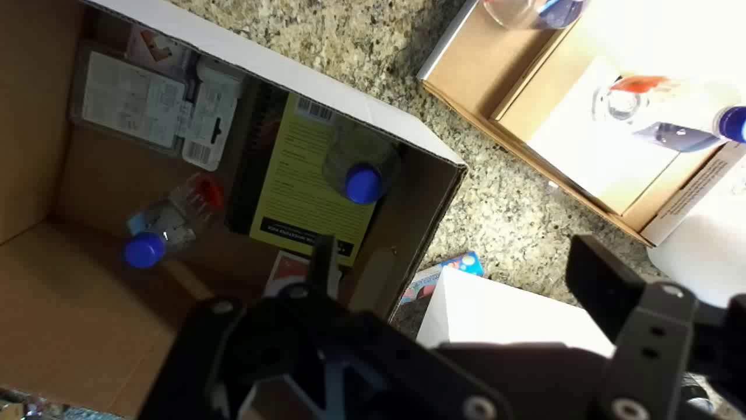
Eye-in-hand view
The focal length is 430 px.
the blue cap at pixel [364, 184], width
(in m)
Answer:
Around 0.029 m.
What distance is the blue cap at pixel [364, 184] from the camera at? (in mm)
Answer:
Around 333 mm.
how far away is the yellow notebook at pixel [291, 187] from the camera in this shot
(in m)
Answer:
Around 0.524 m.
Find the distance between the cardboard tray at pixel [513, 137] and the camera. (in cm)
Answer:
Around 53.9 cm.
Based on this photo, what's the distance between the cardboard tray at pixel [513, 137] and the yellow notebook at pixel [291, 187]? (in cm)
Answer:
Around 28.5 cm.
